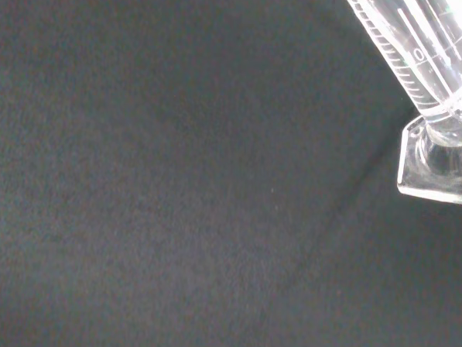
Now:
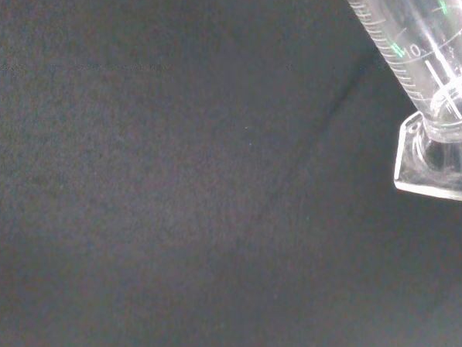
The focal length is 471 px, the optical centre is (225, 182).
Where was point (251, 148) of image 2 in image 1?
[277, 212]
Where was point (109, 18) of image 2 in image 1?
[138, 79]
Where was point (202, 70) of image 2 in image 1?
[228, 130]
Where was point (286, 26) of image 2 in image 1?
[314, 89]
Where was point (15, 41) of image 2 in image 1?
[45, 98]
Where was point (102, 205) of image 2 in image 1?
[120, 267]
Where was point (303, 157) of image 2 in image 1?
[333, 224]
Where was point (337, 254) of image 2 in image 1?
[372, 334]
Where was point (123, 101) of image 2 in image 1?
[147, 159]
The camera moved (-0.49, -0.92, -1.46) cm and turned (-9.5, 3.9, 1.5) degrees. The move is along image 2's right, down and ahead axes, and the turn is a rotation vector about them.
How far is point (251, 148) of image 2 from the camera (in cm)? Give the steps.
Match in image 1: (277, 212)
Lens distortion: small
With the camera's turn undone = (277, 212) rotated by (9.5, -3.9, -1.5) degrees = (245, 133)
Parallax in y = 133 − 148 = -15 px
Pixels from centre = 133 − 182 = -49 px
Depth = (focal length × move down − pixels from centre × move ahead) / parallax = (471 × (-0.92) − (-49) × (-1.46)) / (-15) = (-433.32 − 71.54) / (-15) = -504.86 / (-15) = 33.7 cm
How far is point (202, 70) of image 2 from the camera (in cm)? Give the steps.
Match in image 1: (228, 130)
Lens distortion: small
With the camera's turn undone = (228, 130) rotated by (9.5, -3.9, -1.5) degrees = (193, 49)
Parallax in y = 49 − 70 = -21 px
Pixels from centre = 49 − 182 = -133 px
Depth = (focal length × move down − pixels from centre × move ahead) / parallax = (471 × (-0.92) − (-133) × (-1.46)) / (-21) = (-433.32 − 194.18) / (-21) = -627.5 / (-21) = 29.9 cm
